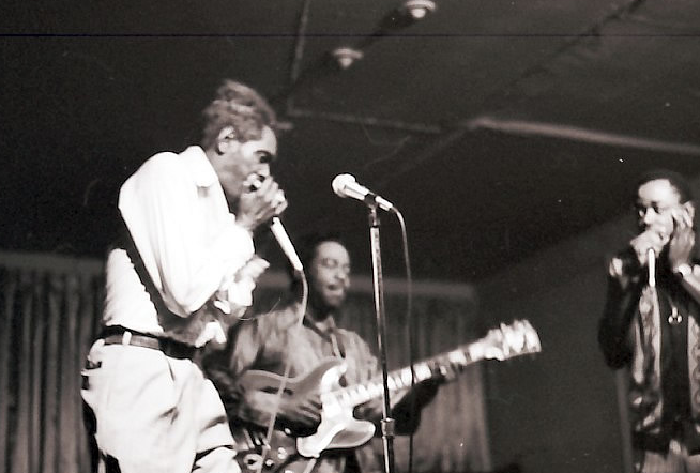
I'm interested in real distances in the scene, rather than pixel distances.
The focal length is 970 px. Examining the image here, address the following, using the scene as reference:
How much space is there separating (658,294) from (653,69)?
2.00 ft

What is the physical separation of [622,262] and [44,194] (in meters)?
1.45

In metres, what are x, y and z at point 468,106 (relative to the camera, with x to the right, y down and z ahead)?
(0.31, -0.34, 2.54)

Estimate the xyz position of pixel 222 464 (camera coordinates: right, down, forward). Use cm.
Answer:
(-29, 51, 216)

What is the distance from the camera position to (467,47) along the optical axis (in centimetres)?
247

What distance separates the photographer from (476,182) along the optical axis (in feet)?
8.23

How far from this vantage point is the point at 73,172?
227 centimetres

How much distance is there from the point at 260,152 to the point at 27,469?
2.94ft

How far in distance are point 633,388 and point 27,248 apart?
1.52 m

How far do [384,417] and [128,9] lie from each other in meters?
1.12

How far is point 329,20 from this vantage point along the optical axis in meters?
2.38

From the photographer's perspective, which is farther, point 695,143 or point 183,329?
point 695,143

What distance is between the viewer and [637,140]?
2580 mm

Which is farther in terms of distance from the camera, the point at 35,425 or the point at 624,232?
the point at 624,232

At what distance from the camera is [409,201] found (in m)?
2.43

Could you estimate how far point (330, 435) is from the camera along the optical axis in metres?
2.23

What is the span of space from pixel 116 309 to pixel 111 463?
33 centimetres

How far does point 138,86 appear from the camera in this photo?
233 centimetres

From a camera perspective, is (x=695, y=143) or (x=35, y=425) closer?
(x=35, y=425)

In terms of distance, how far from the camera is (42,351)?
217 cm

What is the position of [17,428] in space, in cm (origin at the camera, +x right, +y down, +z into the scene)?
(-72, 42, 213)
